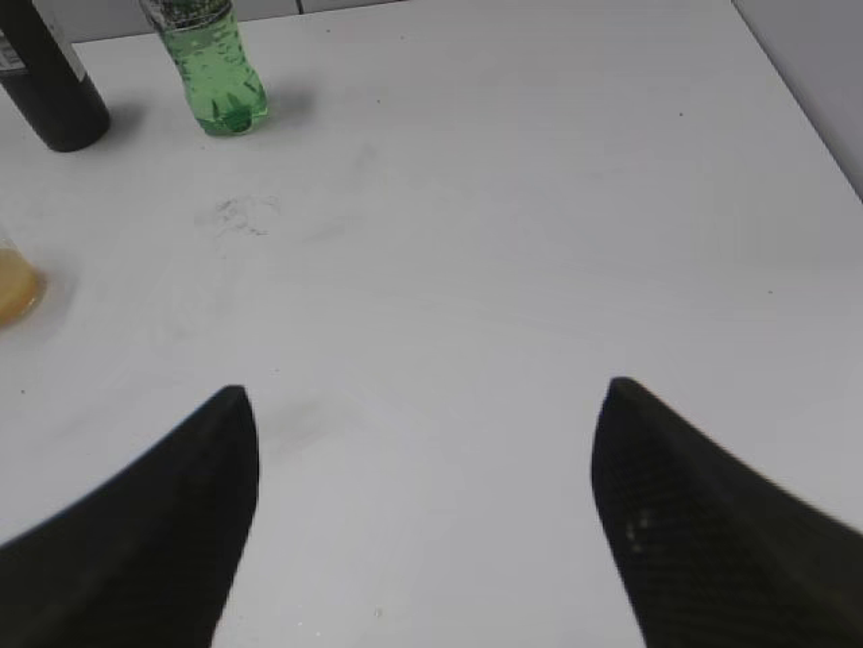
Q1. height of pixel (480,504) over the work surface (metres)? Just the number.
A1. 0.000

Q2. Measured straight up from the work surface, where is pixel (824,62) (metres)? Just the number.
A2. 0.028

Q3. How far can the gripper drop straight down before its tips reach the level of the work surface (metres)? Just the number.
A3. 0.222

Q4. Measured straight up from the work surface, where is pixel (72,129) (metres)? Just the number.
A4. 0.017

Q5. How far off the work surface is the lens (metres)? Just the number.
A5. 0.333

